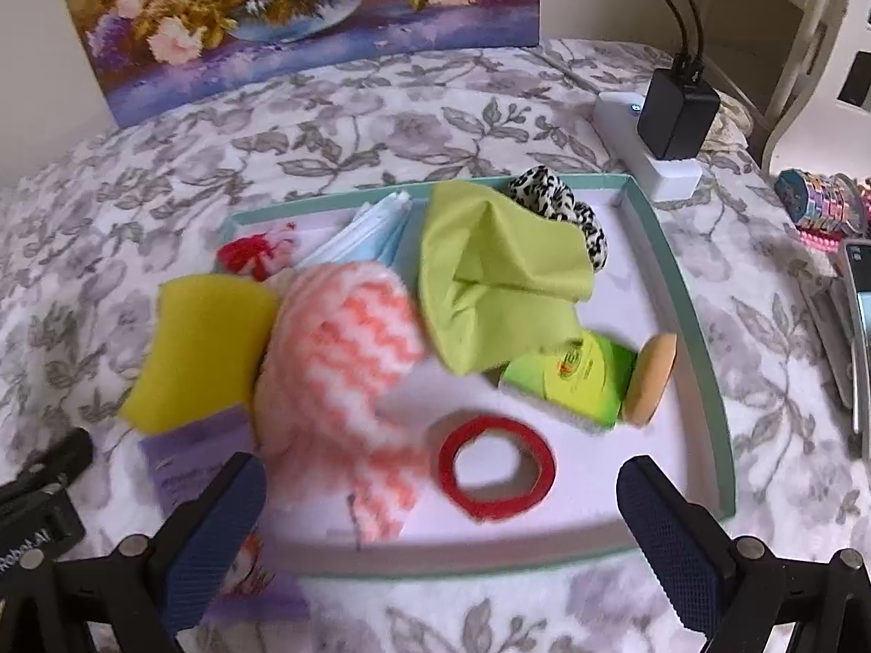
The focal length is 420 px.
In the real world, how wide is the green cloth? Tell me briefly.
The green cloth: about 81 millimetres.

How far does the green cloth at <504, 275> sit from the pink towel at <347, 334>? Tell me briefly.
Roughly 78 millimetres.

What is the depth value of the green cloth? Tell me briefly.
It's about 197 millimetres away.

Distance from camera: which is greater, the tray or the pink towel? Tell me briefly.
Farther: the tray

